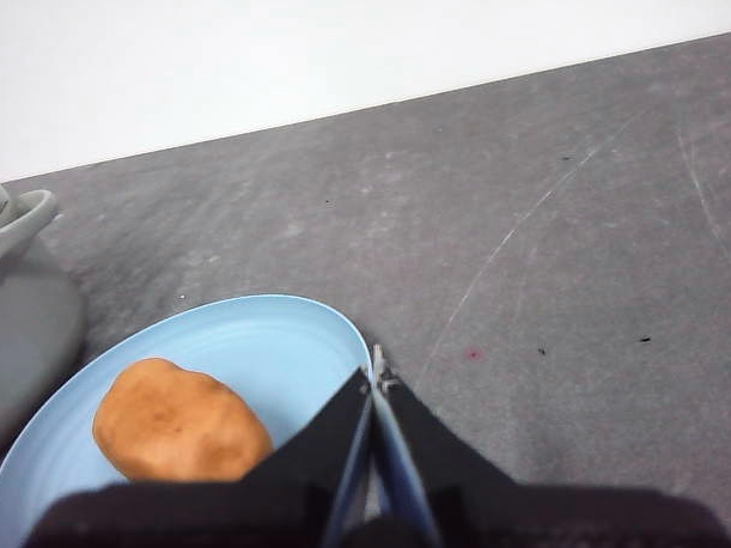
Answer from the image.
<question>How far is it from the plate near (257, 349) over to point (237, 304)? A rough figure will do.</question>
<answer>~0.04 m.</answer>
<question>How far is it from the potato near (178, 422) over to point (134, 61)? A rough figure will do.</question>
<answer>~0.68 m.</answer>
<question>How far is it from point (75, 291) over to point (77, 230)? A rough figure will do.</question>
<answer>~0.26 m.</answer>
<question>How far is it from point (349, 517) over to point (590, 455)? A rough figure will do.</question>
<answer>~0.18 m.</answer>
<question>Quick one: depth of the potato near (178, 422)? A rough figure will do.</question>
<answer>~0.24 m.</answer>
